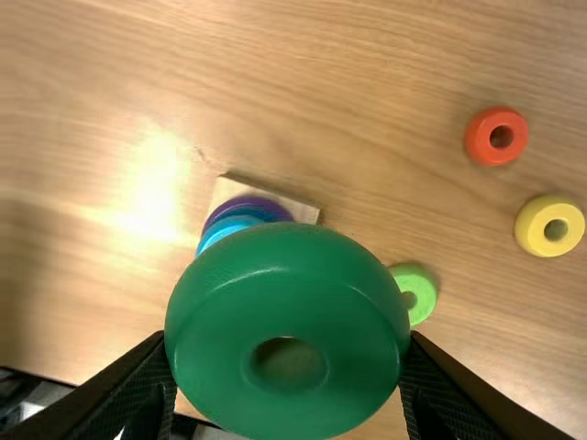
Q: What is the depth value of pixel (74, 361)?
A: 343 millimetres
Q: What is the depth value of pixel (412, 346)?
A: 88 millimetres
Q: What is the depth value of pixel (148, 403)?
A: 81 millimetres
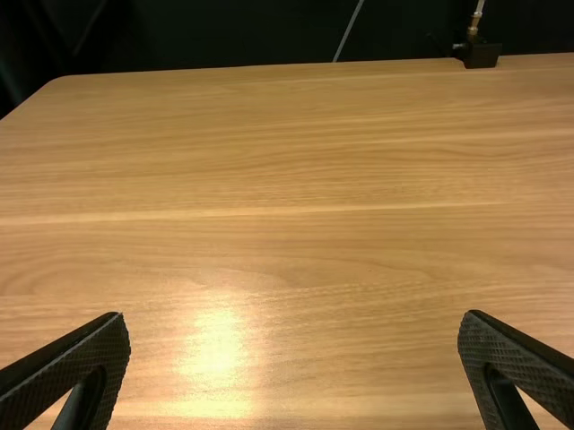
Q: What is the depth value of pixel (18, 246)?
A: 295 millimetres
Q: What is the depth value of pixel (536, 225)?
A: 286 millimetres
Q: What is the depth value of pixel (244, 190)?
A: 336 millimetres
